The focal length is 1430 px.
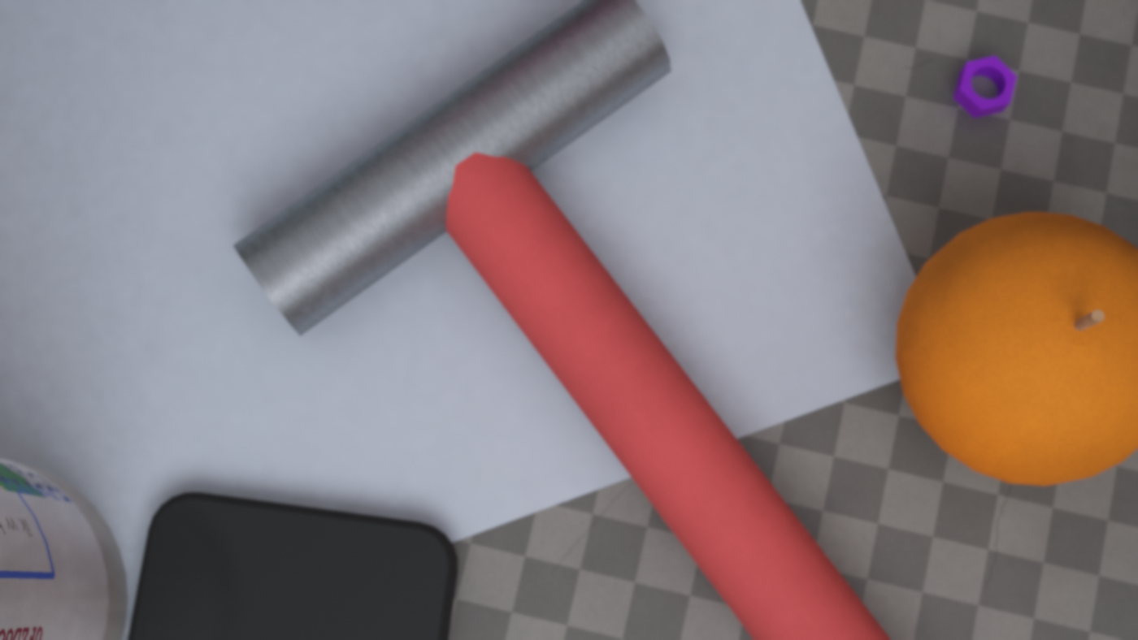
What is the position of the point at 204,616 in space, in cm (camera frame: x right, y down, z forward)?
(-8.4, 6.8, 32.8)

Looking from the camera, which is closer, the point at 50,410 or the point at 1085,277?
the point at 1085,277

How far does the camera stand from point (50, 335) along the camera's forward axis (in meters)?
0.35

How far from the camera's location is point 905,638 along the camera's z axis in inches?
13.23

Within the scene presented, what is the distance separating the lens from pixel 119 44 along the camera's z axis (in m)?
0.36

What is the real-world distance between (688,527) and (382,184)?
10.5 centimetres

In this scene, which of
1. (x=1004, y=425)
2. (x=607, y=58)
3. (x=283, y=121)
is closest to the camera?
(x=1004, y=425)

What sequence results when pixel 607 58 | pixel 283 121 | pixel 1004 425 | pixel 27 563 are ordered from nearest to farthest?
pixel 27 563 < pixel 1004 425 < pixel 607 58 < pixel 283 121

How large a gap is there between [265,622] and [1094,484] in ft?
0.65

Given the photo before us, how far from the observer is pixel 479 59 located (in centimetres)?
36.2

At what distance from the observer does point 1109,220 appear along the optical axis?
355 mm

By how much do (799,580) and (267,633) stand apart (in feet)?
0.40

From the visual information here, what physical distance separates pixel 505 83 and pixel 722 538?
116 millimetres

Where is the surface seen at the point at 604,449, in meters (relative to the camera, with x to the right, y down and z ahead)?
(0.009, 0.031, 0.343)

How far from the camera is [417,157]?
0.33 m

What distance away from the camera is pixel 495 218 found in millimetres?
328

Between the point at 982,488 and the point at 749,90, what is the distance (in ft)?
0.37

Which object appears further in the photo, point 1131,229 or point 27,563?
point 1131,229

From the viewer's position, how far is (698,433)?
1.049 feet

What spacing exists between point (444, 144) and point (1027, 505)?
0.16 meters

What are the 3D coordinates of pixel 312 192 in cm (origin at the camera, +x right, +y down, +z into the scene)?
(-6.0, -3.0, 33.4)

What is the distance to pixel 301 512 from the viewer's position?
33.2 cm

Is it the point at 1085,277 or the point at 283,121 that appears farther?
the point at 283,121
